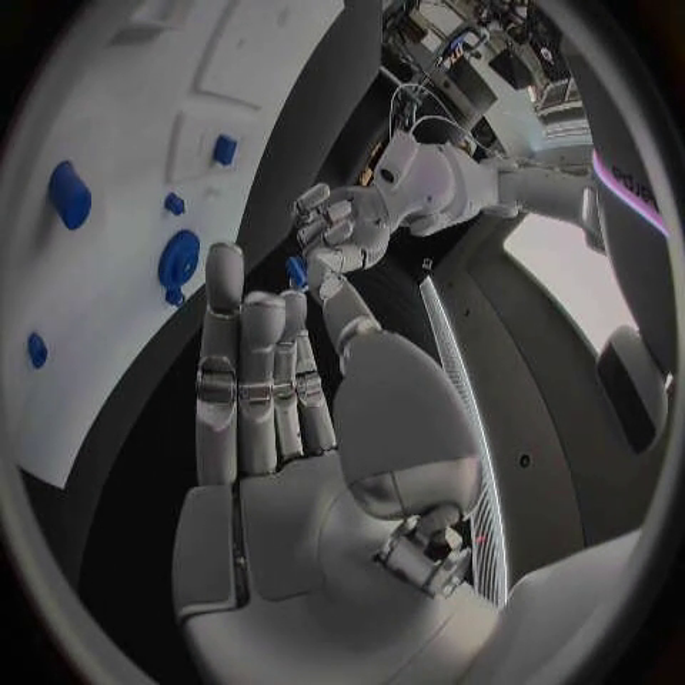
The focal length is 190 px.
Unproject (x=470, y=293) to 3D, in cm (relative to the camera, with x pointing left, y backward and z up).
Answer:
(-166.6, -204.8, 48.7)

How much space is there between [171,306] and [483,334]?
2355 millimetres

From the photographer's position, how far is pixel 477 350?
173.4cm

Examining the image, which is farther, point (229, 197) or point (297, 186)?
point (297, 186)

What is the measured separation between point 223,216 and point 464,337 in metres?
2.38

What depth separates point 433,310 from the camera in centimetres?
259.0

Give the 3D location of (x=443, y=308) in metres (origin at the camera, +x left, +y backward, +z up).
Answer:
(-1.449, -2.396, 0.360)

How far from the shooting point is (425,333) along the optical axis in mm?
2178

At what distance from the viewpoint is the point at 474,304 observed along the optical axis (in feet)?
6.37

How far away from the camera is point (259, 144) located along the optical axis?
19.0cm

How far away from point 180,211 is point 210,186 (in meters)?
0.06

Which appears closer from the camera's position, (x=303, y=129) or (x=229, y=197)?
(x=229, y=197)

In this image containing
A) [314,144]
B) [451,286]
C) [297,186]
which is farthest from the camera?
[451,286]

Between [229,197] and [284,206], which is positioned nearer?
[229,197]

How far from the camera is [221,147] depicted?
12.7 centimetres

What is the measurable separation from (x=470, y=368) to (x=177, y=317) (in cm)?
224.4

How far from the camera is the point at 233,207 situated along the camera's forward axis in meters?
0.23

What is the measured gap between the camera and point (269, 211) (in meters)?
0.38

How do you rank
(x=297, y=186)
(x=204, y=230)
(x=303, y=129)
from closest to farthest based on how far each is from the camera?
(x=204, y=230)
(x=303, y=129)
(x=297, y=186)

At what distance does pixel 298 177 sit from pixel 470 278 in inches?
99.69

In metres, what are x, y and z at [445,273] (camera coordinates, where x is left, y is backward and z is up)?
(-1.657, -2.598, 0.838)

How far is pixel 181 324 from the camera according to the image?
0.26 meters

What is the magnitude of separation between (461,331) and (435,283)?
975 mm
